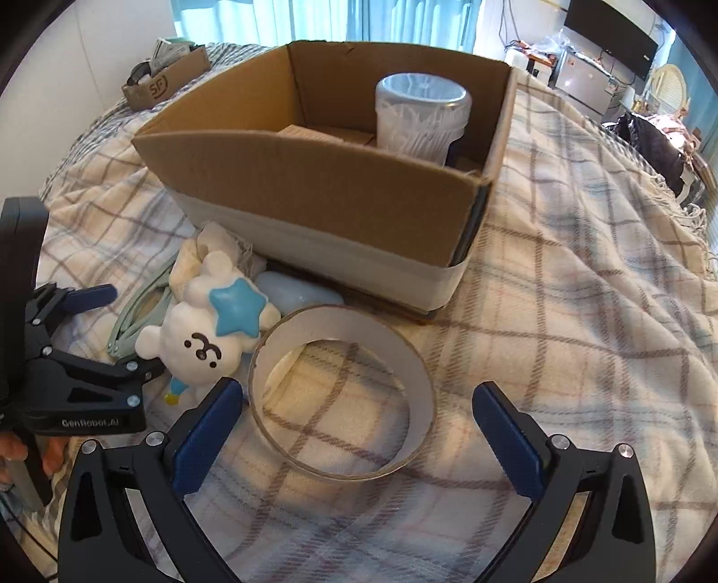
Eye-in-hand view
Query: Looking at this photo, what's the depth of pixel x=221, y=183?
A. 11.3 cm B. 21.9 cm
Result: A.
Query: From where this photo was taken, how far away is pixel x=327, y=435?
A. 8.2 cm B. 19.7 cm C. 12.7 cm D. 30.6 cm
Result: C.
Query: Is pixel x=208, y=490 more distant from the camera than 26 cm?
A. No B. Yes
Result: A.
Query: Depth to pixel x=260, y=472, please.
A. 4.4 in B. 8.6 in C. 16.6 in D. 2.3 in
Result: A.
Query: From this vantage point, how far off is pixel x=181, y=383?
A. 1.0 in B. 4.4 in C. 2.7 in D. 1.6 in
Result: B.
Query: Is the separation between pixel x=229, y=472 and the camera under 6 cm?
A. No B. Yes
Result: A.
